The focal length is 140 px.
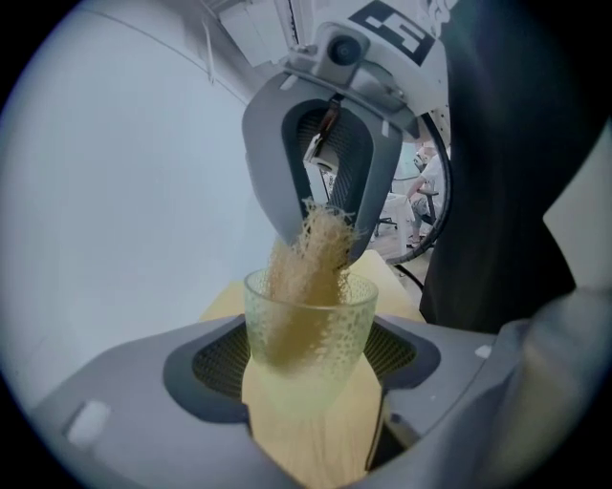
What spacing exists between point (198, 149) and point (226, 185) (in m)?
0.253

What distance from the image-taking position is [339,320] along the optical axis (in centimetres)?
6.9

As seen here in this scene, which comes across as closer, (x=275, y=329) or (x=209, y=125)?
(x=275, y=329)

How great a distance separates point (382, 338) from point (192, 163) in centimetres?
84.4

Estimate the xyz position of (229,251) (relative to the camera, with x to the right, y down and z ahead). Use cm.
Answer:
(-38.1, 4.3, 67.6)

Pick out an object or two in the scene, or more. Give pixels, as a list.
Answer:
- clear textured glass cup (309, 325)

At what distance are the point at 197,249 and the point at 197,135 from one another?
0.618 m

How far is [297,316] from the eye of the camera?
0.221 ft

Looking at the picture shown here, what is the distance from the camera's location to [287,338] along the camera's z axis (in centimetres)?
7.1

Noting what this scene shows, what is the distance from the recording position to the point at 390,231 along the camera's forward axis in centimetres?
222.7

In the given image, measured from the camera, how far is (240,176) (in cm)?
91.2

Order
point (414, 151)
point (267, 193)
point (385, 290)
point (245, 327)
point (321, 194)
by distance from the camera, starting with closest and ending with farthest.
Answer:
1. point (267, 193)
2. point (245, 327)
3. point (385, 290)
4. point (321, 194)
5. point (414, 151)

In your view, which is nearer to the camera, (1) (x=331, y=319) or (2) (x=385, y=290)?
(1) (x=331, y=319)

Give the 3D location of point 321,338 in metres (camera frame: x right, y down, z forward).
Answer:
(0.009, 0.052, 0.070)

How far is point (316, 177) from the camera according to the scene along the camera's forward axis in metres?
1.089

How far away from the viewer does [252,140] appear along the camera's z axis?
2.06 inches

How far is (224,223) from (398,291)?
77.4cm

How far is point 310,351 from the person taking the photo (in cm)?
7.2
